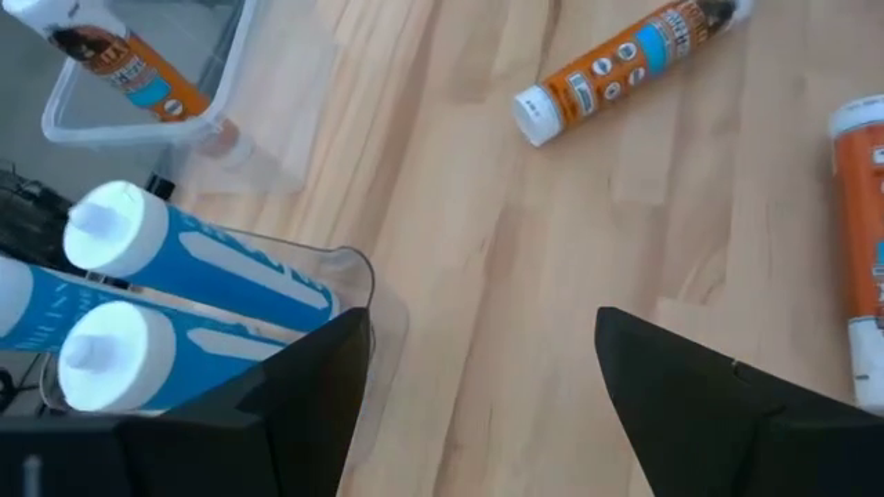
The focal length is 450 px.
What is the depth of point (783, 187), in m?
0.360
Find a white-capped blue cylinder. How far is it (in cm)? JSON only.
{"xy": [140, 242], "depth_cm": 21.6}
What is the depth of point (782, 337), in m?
0.326
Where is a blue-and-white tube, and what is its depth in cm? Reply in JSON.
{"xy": [47, 297], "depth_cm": 24.6}
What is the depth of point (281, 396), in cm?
6.3
